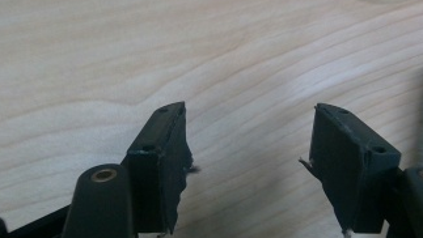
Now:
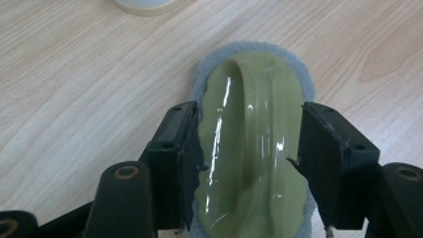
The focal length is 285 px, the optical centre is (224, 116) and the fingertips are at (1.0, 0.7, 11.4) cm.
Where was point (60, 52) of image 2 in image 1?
[257, 7]
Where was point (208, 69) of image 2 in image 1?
out of view
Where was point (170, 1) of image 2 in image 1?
out of view
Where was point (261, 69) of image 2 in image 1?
out of view
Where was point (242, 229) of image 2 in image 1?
out of view
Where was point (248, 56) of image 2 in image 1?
out of view
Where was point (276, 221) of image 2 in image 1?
out of view
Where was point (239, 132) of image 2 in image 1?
out of view
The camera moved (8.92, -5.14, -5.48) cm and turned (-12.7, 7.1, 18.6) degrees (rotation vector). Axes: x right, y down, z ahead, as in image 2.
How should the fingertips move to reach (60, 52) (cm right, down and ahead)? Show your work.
In image 1: (257, 7)
Lens distortion: small
Without the rotation = (257, 7) rotated by (12.7, -7.1, -18.6) degrees = (172, -72)
Shift in y = -72 - 52 = -124 px
Pixels from centre = -72 - 116 = -188 px
Depth = (focal length * move down - pixels from centre * move ahead) / shift = (285 * (-5.14) - (-188) * (-5.48)) / (-124) = (-1464.9 - 1030.24) / (-124) = -2495.14 / (-124) = 20.1 cm
Right of the camera = (x - centre x) * depth / focal length = (60 - 224) * 20.1 / 285 = -11.6 cm
Down from the camera = (y - centre y) * depth / focal length = (52 - 116) * 20.1 / 285 = -4.5 cm
Offset = (right, down, depth) - fingertips = (-11.6, -4.5, 20.1) - (1.0, 0.7, 11.4) = (-12.6, -5.2, 8.7) cm
Would the fingertips close on that exact spot? no
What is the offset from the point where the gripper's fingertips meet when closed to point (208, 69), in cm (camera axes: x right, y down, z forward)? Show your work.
In image 1: out of view, so can't triangulate
Estimated depth: about 18.0 cm
Right of the camera = (x - centre x) * depth / focal length = (208 - 224) * 18.0 / 285 = -1.0 cm
Down from the camera = (y - centre y) * depth / focal length = (69 - 116) * 18.0 / 285 = -3.0 cm
Offset = (right, down, depth) - fingertips = (-1.0, -3.0, 18.0) - (1.0, 0.7, 11.4) = (-2.0, -3.7, 6.6) cm
Would the fingertips close on that exact spot? no
